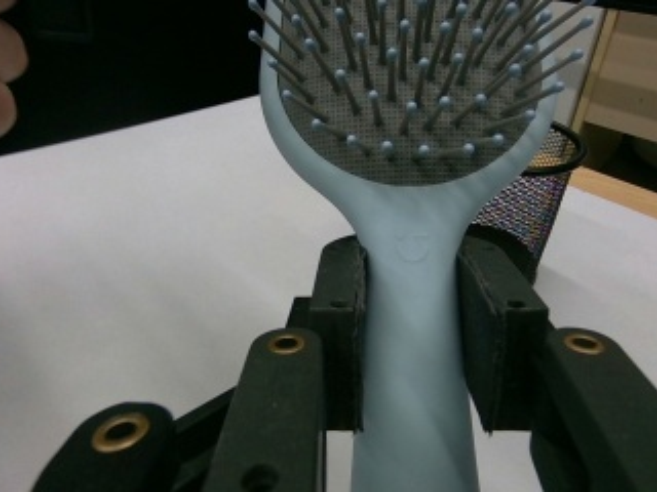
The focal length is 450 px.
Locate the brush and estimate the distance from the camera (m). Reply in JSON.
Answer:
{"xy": [413, 259], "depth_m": 0.083}

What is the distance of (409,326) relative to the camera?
0.274 ft

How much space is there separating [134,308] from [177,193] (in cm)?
13.9

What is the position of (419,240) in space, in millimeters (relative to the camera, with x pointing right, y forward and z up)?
(18, 84, 1)

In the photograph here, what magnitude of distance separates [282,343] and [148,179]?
38.1 cm

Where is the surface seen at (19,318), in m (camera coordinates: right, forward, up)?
(-0.180, 0.275, -0.043)

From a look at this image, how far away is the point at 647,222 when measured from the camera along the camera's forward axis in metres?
0.351

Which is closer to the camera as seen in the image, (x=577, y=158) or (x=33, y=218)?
(x=577, y=158)

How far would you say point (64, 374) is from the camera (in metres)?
0.243

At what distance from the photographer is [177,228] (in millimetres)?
350

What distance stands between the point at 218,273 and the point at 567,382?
270 millimetres

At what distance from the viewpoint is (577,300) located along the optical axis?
0.279m

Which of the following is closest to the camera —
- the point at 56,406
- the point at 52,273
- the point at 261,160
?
the point at 56,406

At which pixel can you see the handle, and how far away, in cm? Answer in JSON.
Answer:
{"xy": [411, 339], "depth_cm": 8.3}

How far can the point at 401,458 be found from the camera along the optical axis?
0.268 ft

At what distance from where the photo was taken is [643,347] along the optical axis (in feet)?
0.811

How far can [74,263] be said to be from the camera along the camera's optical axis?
0.317 metres

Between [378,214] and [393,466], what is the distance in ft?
0.156

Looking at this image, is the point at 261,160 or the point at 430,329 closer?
the point at 430,329
